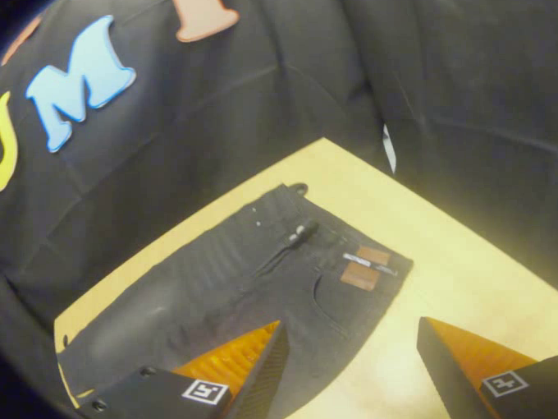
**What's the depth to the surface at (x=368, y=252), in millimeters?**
319 millimeters

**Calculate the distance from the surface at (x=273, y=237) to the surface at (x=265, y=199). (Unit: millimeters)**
119 millimeters

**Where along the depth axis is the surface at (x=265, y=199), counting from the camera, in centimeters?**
50 centimeters

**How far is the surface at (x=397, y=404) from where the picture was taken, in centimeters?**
17 centimeters

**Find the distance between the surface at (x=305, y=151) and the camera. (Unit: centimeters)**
61 centimeters

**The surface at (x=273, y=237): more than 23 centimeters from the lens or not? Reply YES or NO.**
YES

